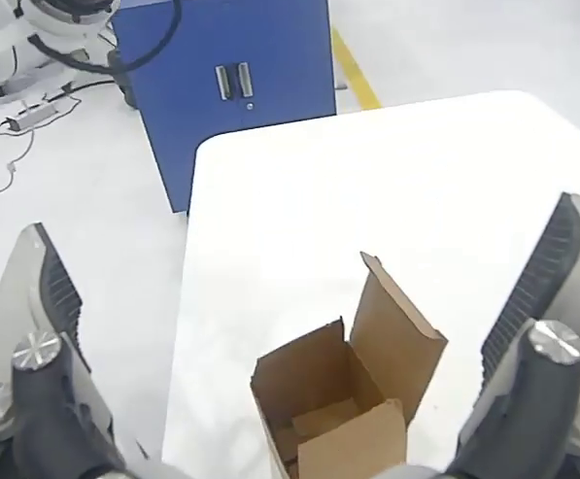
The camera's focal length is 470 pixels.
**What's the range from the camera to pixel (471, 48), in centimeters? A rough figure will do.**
295 centimeters.

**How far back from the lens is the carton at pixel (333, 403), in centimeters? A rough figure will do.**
37 centimeters.

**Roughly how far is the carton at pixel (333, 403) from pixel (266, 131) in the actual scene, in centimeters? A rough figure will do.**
54 centimeters.

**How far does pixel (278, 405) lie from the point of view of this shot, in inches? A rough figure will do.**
14 inches.

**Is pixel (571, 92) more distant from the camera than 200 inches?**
No.

